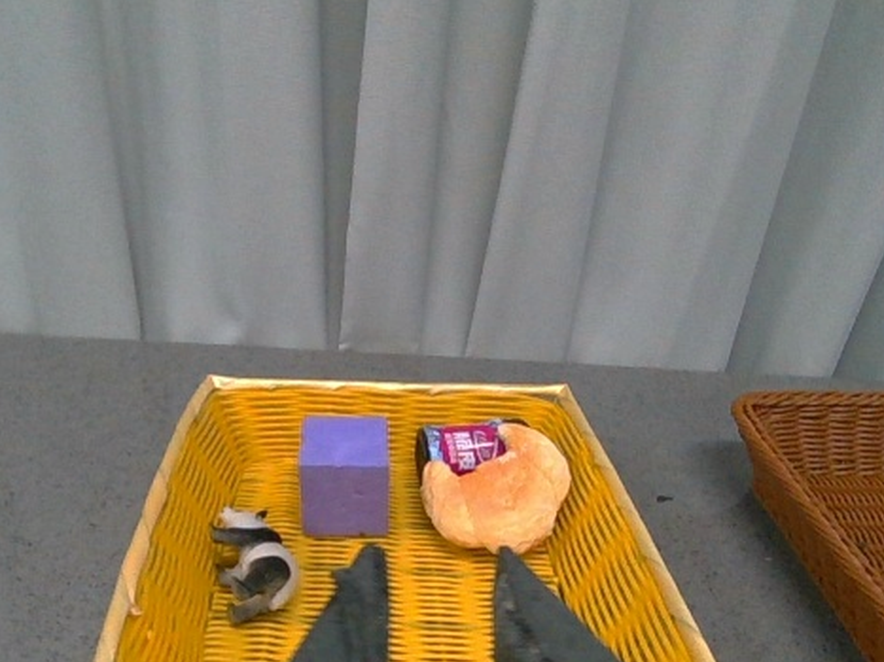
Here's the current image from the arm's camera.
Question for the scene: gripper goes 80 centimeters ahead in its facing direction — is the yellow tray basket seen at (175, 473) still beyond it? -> nope
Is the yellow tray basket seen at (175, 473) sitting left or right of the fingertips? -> left
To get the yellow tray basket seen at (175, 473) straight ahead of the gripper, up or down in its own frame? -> down
